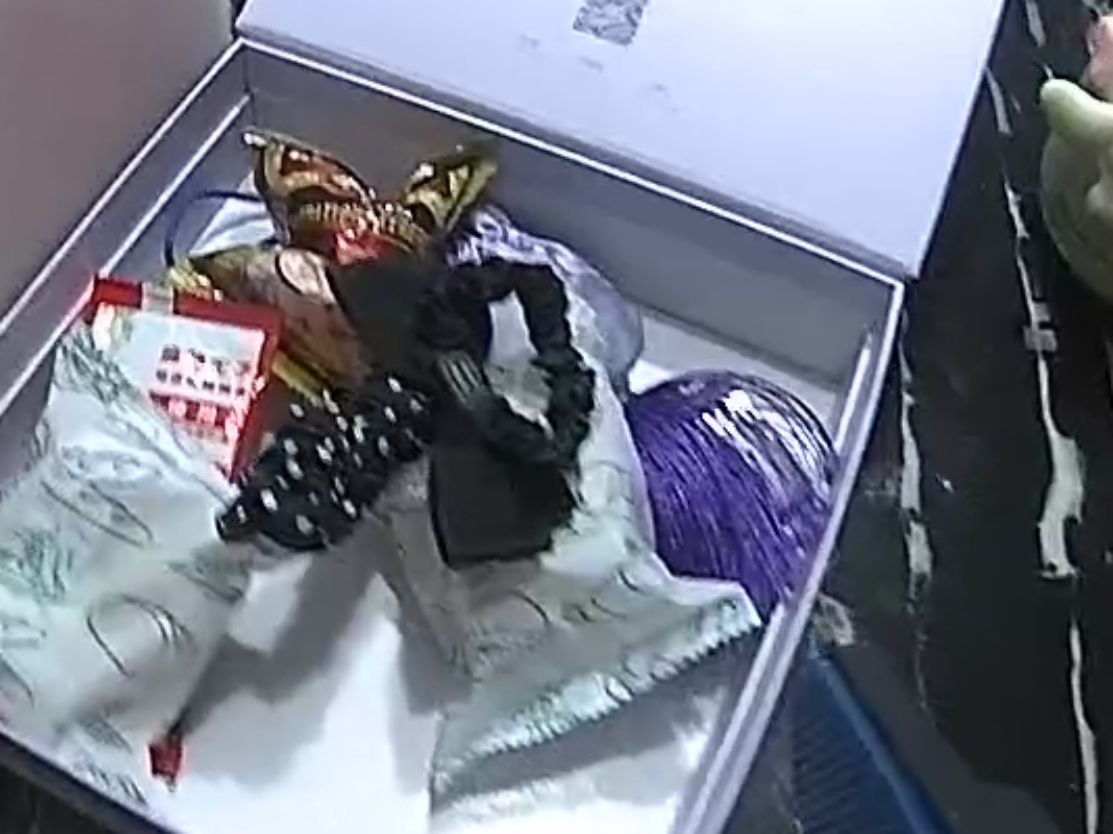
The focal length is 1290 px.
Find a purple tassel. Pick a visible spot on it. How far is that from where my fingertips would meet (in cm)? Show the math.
Where the fingertips would meet: at (389, 630), depth ~ 13.1 cm
Purple tassel: at (736, 468), depth ~ 33.7 cm
Forward = object depth - fingertip depth = 33.7 - 13.1 = 20.6 cm
Right of the fingertips ~ 9.3 cm
Down from the fingertips ~ 1.2 cm
Distance = sqrt(forward**2 + right**2 + down**2) = sqrt(20.6**2 + 9.3**2 + 1.2**2) = 22.6 cm
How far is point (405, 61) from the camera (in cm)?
39.9
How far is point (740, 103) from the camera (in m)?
0.374
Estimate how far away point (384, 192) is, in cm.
43.5
